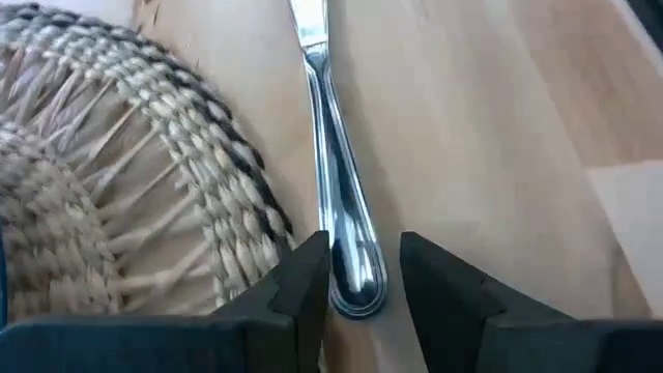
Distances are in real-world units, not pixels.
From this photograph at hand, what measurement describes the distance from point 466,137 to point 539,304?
0.280ft

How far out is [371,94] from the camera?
0.142 meters

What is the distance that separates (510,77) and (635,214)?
70mm

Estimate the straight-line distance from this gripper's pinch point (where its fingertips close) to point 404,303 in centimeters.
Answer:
2.3

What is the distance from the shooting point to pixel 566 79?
14.2 centimetres

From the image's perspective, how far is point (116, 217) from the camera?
0.125 m

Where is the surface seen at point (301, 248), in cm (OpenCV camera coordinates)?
(-0.9, 1.6, 9.1)

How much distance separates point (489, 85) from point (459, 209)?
0.059 meters

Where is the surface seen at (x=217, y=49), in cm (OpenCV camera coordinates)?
(-5.5, -6.6, 15.7)

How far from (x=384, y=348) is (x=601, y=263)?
0.263 feet

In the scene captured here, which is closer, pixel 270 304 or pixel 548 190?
pixel 270 304

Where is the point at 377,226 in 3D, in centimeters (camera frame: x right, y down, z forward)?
(1.6, 1.3, 12.1)

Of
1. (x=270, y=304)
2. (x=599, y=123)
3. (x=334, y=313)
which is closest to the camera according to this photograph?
(x=270, y=304)

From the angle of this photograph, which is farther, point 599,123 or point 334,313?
point 599,123

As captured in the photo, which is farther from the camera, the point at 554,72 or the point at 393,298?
the point at 554,72

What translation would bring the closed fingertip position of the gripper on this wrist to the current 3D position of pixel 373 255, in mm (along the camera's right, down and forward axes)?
(4, 4, 6)

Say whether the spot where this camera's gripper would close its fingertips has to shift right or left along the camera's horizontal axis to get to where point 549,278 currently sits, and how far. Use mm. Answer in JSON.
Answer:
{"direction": "right", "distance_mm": 63}

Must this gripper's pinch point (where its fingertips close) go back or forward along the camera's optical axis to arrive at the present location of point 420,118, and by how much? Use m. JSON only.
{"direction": "forward", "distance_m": 0.028}

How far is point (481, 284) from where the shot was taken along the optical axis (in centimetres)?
7.0

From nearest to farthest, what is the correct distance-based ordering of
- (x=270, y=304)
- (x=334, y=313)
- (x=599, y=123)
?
(x=270, y=304) < (x=334, y=313) < (x=599, y=123)

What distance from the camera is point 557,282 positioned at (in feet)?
0.369

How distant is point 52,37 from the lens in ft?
0.515

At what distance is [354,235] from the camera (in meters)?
0.118

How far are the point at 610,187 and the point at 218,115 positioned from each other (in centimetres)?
15.5

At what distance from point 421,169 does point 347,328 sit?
0.064 metres

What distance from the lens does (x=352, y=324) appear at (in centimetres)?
11.0

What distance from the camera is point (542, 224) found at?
12.1 centimetres
